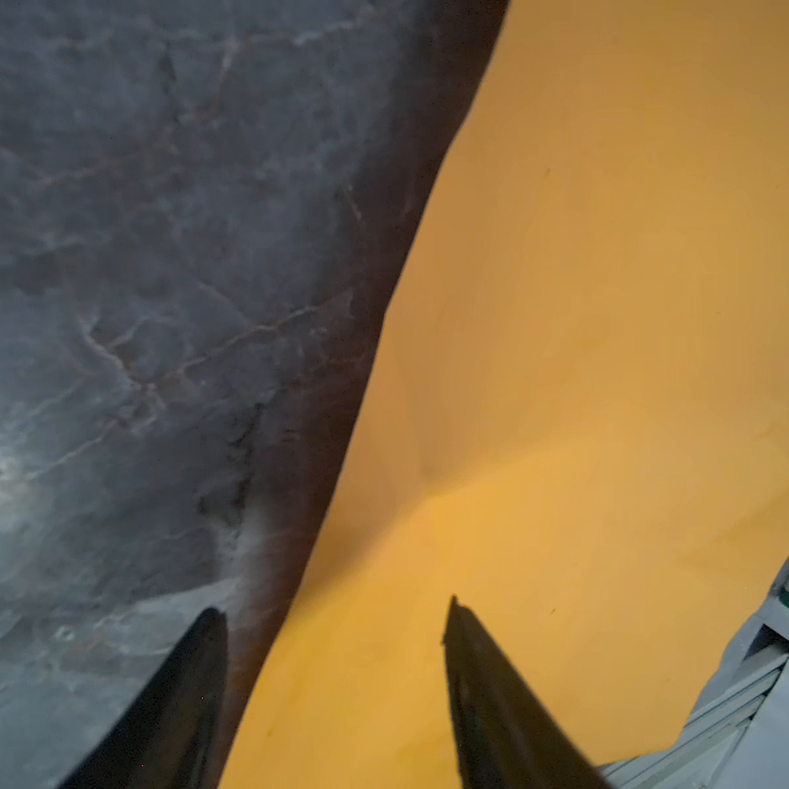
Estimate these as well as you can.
### offset fingertips→the paper near [620, 342], gripper frame, all three axes
Report lengths in m. Roughly is fine. Digits only. Positive means right and up and forward.
(0.08, 0.04, 0.05)

